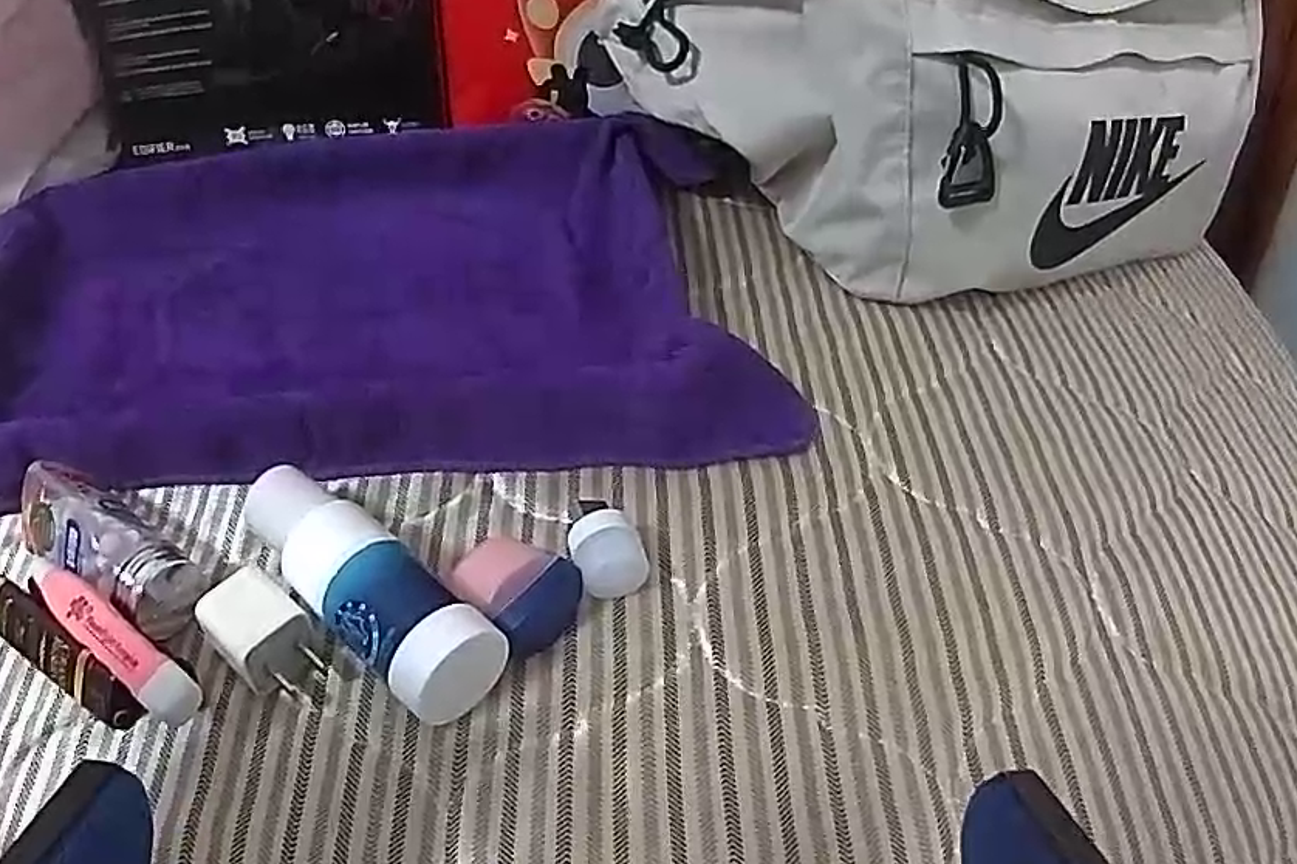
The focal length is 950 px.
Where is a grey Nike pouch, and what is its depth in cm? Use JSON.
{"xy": [982, 92], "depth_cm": 34.4}
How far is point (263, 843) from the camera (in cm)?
25.6
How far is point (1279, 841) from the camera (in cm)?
23.5
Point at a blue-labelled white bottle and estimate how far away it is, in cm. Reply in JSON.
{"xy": [379, 603], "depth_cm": 27.6}
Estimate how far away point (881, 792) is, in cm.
26.3
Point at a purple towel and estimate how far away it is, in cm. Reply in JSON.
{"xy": [440, 301], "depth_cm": 42.1}
